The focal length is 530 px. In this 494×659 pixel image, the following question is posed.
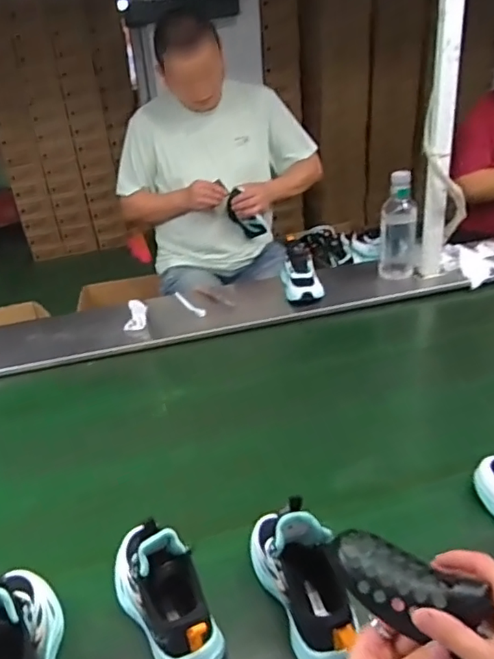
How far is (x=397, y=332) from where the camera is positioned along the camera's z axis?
4.693ft

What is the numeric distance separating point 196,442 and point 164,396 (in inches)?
4.23

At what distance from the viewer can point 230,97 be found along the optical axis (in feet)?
5.723

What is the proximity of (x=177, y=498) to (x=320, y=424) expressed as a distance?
0.905 feet

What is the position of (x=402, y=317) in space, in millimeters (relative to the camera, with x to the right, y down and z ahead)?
(404, -30, 1437)

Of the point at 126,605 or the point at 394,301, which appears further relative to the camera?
the point at 394,301

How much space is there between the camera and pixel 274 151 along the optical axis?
1.858 meters

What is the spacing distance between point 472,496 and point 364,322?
690mm

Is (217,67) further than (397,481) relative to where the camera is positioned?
Yes

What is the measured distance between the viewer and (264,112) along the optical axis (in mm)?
1793

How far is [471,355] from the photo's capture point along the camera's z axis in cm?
140.0

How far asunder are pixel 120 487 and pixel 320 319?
2.096 ft

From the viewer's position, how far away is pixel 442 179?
1.315 meters

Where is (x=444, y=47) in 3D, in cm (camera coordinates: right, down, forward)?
(43.5, -62.4, 125.5)

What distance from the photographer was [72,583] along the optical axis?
656 millimetres

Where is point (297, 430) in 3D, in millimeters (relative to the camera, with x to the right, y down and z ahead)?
(86, 174, 920)

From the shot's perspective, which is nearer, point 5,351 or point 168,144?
point 5,351

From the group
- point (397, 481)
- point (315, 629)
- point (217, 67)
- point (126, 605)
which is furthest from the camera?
point (217, 67)

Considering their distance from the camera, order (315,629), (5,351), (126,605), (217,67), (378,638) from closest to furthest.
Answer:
(378,638) < (315,629) < (126,605) < (5,351) < (217,67)

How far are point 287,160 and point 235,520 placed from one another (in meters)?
1.341

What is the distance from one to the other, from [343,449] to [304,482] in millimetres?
83

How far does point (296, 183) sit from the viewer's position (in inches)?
68.85

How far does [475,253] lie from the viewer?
1.517 meters
